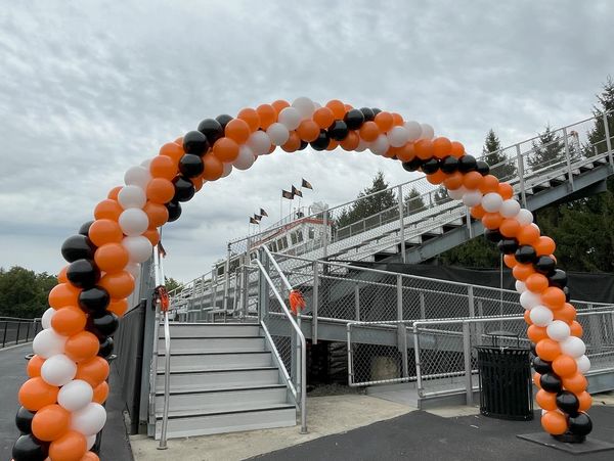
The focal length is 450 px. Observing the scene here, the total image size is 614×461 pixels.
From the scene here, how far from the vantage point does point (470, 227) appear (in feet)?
34.3

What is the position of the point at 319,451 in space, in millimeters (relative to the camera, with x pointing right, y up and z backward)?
(124, -2145, -4410)

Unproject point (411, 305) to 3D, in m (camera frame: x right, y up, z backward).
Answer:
(1.99, -1.42, -8.62)

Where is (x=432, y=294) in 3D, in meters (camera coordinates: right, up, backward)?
(2.47, -1.27, -8.95)

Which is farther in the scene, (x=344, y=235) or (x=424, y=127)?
(x=344, y=235)

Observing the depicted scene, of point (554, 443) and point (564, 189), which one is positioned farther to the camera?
point (564, 189)

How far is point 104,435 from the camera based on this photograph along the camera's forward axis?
4.93m

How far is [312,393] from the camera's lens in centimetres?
783

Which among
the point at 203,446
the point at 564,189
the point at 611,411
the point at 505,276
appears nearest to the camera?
the point at 203,446

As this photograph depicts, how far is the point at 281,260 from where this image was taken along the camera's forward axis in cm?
859

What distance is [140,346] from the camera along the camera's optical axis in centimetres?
503

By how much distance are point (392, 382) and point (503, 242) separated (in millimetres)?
3393

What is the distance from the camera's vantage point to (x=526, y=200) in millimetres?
11953

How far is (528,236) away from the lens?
5086 mm

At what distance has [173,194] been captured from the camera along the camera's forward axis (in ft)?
12.3

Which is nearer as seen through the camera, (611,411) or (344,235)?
(611,411)

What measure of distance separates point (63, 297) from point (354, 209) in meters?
9.92

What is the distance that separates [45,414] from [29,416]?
0.17m

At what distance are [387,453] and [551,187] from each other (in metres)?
10.5

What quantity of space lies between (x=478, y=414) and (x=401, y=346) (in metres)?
2.24

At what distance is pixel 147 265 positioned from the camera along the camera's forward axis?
19.7 ft

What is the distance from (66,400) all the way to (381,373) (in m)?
6.42

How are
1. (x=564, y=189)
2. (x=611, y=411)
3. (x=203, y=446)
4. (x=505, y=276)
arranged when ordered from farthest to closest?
(x=564, y=189), (x=505, y=276), (x=611, y=411), (x=203, y=446)
